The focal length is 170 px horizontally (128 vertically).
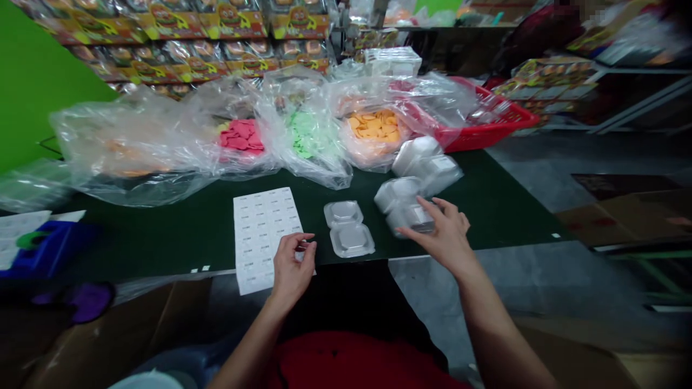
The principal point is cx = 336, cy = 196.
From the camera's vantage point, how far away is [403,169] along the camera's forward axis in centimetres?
52.4

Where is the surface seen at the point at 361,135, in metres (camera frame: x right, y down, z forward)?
(0.093, -0.301, 0.635)

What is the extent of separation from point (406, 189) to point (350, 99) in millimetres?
411

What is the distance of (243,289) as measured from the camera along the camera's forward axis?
0.37 metres

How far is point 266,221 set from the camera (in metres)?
0.46

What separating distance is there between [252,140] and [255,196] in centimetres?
28.9

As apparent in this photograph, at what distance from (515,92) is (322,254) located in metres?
2.21

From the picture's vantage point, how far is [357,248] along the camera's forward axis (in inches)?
15.14

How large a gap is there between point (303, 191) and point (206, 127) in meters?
0.43

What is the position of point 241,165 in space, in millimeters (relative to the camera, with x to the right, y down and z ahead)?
(-278, -121, 508)

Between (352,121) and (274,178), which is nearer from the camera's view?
(274,178)

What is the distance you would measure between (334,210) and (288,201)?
155 millimetres

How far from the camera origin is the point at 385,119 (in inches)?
26.84

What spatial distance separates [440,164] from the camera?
0.40m

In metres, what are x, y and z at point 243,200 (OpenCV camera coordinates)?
(-0.270, 0.014, 0.502)

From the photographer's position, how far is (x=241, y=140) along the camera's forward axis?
0.61 metres

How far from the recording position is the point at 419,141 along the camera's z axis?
1.461 ft

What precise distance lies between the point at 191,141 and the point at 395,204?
61.8cm

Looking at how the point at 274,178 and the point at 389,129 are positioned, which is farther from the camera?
the point at 389,129

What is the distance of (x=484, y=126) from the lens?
0.49 meters
